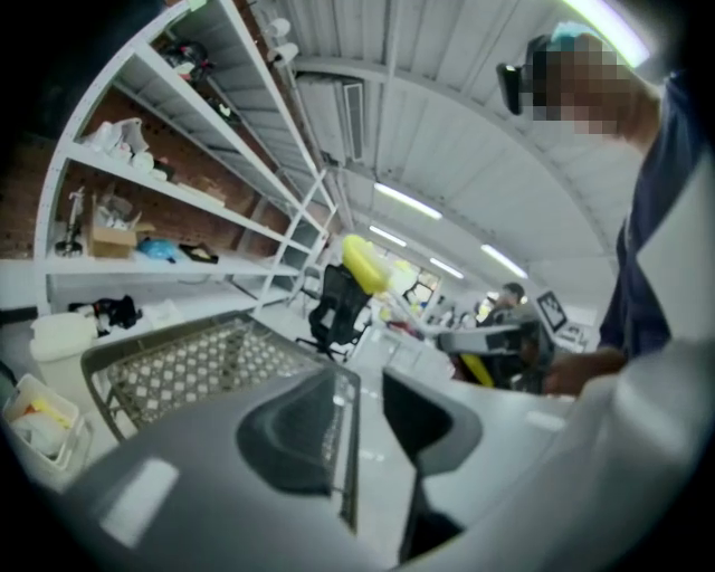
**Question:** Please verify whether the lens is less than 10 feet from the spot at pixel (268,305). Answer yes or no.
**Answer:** yes

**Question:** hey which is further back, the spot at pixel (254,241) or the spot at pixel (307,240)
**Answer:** spot at pixel (307,240)

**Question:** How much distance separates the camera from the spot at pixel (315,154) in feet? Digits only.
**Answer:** 7.4

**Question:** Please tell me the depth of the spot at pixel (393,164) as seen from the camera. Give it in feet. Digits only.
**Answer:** 7.7

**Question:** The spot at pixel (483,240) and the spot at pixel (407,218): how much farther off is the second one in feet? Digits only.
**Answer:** 4.4

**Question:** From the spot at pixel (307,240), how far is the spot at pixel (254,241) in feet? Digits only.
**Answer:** 3.0

